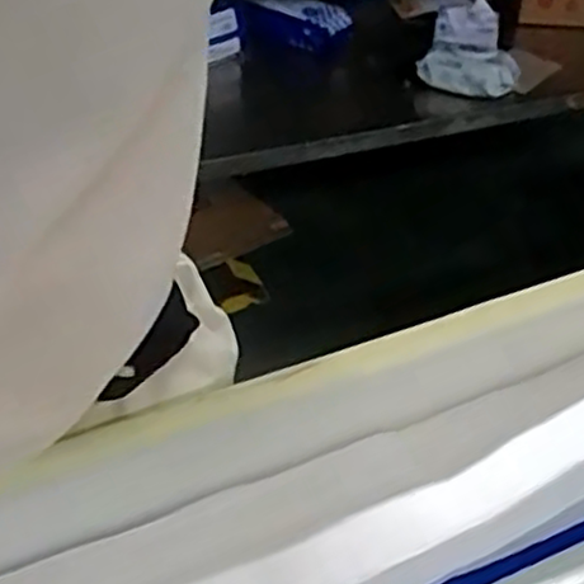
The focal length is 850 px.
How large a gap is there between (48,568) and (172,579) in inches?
2.48

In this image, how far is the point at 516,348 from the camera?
0.500 metres

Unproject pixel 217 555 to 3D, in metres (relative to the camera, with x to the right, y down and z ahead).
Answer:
(-0.041, 0.145, 0.466)

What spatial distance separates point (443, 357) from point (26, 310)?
249 mm

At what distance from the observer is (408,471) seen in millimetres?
499

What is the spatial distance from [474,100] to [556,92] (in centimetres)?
31.3

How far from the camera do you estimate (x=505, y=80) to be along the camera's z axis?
1624 mm

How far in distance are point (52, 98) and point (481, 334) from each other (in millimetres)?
305

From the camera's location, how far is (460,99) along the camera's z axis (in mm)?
1636

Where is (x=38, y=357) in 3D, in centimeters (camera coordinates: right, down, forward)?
(-9.6, 2.5, 33.4)

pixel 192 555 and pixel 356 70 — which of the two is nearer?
pixel 192 555

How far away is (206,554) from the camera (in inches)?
18.30

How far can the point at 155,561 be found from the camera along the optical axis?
0.458 metres

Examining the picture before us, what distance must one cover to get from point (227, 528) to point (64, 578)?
3.45 inches

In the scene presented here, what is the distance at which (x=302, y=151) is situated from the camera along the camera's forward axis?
1561 mm

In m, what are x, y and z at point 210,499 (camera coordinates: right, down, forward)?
(-0.045, 0.116, 0.474)

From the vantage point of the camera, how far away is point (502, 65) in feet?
5.323

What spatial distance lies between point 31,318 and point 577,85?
173.3 centimetres

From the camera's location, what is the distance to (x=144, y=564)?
1.498ft
